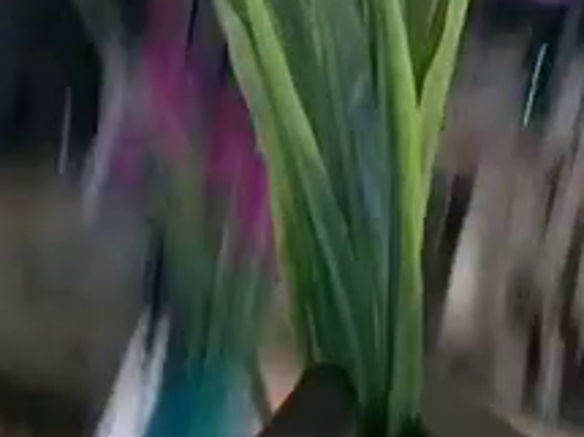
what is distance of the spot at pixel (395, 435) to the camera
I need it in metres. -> It's roughly 0.093 m from the lens.
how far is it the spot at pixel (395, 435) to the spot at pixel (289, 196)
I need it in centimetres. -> Roughly 3.1 cm in a straight line.
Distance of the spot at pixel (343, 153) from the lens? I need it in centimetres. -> About 10.3 cm from the camera.
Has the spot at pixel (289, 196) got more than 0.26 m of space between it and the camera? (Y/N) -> N
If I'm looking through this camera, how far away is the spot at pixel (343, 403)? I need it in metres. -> Maybe 0.091 m.
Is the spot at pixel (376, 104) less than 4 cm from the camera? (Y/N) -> N
